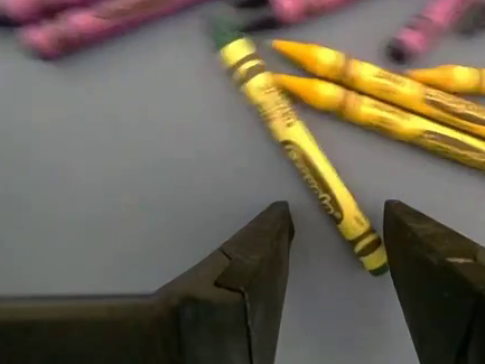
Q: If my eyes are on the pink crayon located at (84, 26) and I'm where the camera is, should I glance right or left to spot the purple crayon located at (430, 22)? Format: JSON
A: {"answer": "right"}
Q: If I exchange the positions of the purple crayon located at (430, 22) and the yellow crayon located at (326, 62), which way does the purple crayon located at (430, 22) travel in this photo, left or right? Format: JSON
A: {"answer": "left"}
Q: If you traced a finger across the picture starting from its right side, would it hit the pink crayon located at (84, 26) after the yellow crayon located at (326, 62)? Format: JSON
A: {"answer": "yes"}
